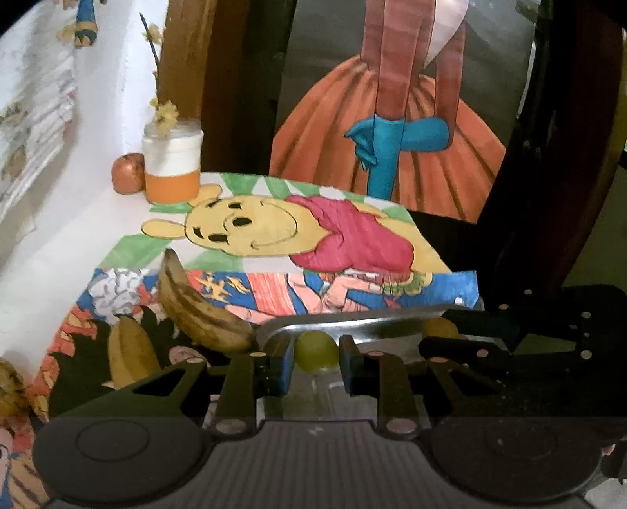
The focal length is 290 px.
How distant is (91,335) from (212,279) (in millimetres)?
114

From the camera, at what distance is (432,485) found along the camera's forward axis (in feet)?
0.13

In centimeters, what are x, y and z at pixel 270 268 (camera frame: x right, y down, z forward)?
(-4.1, -0.3, 26.2)

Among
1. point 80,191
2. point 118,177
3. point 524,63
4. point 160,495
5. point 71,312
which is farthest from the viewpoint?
point 524,63

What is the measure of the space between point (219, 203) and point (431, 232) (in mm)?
602

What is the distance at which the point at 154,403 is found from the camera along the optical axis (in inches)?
2.51

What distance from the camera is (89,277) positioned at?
0.702 ft

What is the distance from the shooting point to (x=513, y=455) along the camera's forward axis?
0.128 feet

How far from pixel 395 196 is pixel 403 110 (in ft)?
0.72

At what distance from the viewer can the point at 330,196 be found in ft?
1.42

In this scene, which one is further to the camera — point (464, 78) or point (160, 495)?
point (464, 78)

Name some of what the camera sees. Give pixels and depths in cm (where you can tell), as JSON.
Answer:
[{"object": "browned banana", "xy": [195, 309], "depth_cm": 18.0}, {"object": "reddish round fruit", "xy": [127, 172], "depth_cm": 33.2}, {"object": "small round green fruit", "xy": [315, 352]}, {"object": "tan fruit", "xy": [440, 327]}, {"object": "shiny steel tray", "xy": [352, 319], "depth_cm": 21.7}]

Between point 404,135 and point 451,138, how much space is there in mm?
125

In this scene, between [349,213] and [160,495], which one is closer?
[160,495]

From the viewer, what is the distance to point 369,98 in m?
0.55

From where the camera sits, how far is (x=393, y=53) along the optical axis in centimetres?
48.3

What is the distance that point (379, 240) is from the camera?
1.157ft

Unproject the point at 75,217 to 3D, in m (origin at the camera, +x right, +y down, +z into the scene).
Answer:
(-0.316, -0.071, 0.280)
